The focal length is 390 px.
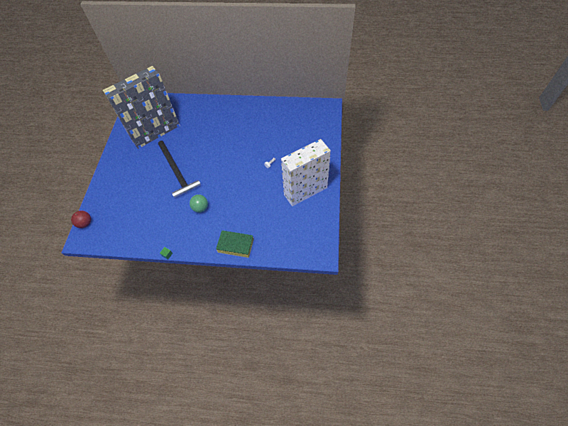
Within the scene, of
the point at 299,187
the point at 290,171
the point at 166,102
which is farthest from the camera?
the point at 166,102

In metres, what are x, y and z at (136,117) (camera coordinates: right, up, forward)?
(-0.570, 0.369, 1.493)

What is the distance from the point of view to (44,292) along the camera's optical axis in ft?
7.52

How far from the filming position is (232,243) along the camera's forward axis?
133.3cm

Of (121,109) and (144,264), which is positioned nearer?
(121,109)

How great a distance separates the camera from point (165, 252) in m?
1.33

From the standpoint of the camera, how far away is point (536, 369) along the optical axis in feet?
6.44

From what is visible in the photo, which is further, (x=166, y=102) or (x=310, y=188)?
(x=166, y=102)

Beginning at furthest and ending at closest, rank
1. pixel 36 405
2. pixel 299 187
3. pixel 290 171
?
pixel 36 405
pixel 299 187
pixel 290 171

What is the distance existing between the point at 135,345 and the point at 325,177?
4.823ft

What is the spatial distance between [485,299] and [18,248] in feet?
9.30

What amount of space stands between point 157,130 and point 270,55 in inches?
21.89

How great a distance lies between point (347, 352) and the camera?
204.6cm

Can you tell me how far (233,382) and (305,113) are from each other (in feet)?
4.57

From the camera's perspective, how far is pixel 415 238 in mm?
2360

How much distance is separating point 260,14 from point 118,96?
589 mm

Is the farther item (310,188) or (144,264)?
(144,264)

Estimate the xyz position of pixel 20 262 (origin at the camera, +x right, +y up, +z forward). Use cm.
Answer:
(-163.9, -30.7, 240.0)

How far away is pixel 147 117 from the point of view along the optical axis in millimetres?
1524

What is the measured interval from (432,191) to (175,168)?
1.73 metres

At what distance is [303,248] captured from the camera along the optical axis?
4.411ft

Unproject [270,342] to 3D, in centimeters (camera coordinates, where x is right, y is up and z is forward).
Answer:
(-7.1, -70.1, 208.9)

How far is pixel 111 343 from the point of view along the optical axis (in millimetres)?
2123
